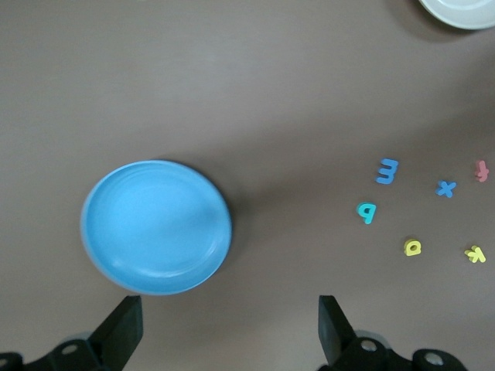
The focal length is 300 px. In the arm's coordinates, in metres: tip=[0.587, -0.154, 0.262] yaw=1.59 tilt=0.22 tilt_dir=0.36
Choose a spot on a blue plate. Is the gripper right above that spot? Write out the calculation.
Blue plate: at (155, 227)
Spot straight below the gripper: (227, 177)
Offset right in the image ≈ -0.104 m
Offset up in the image ≈ -0.065 m
Image right, in the arm's axes = (cos(yaw), sin(yaw)) = (cos(1.59), sin(1.59)) = (-0.019, 1.000)
Image up, in the arm's axes = (-sin(yaw), cos(yaw)) = (-1.000, -0.019)
Move = offset right * image right + offset up * image up = -0.104 * (-0.019, 1.000) + (-0.065) * (-1.000, -0.019) = (0.067, -0.103) m
Goal = tip + move = (0.587, -0.154) + (0.067, -0.103) = (0.654, -0.257) m
Length of the move = sqrt(0.067^2 + (-0.103)^2) = 0.123 m
Lined up (within 0.02 m)? 0.123 >= 0.02, so no
